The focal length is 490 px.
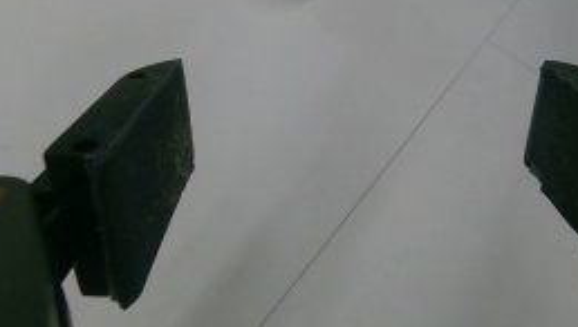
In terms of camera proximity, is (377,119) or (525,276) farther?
(377,119)

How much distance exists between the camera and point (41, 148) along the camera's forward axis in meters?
0.166

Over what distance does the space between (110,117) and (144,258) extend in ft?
0.085

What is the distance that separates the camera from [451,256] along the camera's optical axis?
0.160 metres

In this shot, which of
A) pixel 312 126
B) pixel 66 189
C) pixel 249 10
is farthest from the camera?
pixel 249 10

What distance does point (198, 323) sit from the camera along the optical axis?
0.480 ft

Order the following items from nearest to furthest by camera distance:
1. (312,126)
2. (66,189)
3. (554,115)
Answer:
(66,189), (554,115), (312,126)

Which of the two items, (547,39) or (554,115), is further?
(547,39)

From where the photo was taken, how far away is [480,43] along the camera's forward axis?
201 millimetres

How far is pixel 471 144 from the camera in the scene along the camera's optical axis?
0.179m

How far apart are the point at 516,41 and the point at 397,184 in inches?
3.66

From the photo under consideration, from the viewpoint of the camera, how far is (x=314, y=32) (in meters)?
0.196

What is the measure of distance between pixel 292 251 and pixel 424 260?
0.143 feet

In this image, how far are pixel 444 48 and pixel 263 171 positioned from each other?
0.312 ft

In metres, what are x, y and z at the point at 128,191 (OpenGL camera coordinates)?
(-0.026, -0.004, -0.083)

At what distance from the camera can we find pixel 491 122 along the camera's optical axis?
18.4 centimetres

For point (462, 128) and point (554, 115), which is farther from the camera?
point (462, 128)

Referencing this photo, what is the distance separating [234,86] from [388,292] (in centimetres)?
9.1

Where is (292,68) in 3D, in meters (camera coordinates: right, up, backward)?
(0.002, 0.037, -0.187)

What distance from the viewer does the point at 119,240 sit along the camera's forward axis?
0.081 metres

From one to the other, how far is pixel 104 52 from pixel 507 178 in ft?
0.514

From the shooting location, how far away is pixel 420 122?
182 millimetres

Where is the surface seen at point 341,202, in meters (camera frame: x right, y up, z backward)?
(0.018, -0.013, -0.165)
